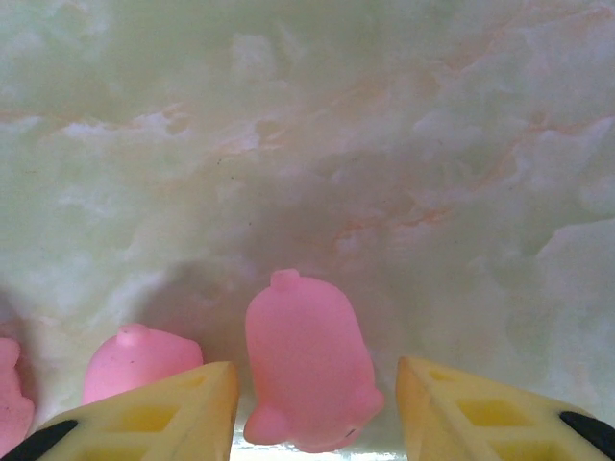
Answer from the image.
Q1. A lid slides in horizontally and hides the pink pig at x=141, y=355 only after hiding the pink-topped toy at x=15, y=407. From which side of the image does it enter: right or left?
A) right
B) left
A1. B) left

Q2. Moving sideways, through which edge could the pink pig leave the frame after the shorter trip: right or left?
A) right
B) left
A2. B) left

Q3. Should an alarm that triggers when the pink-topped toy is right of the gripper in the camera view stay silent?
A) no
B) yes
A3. B) yes

